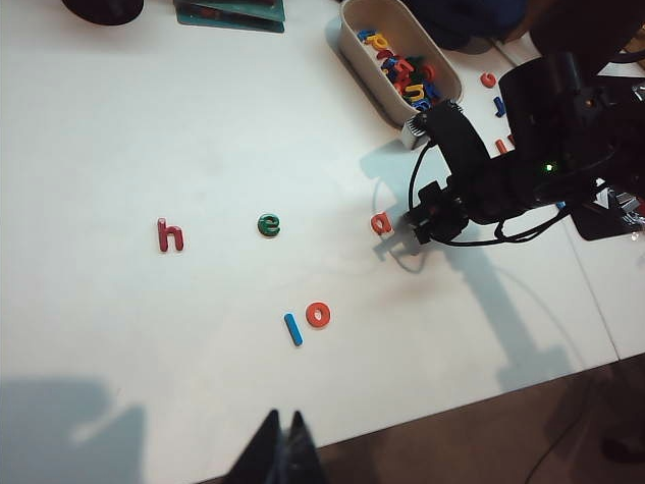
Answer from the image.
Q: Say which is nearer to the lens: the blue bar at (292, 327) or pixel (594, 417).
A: the blue bar at (292, 327)
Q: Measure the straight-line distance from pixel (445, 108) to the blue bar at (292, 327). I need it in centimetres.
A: 26.2 cm
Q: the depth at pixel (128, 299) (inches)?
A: 16.0 in
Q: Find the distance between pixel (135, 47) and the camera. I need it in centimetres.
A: 50.5 cm
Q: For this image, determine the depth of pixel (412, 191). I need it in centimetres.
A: 51.5 cm
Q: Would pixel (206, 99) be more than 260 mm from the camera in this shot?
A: yes
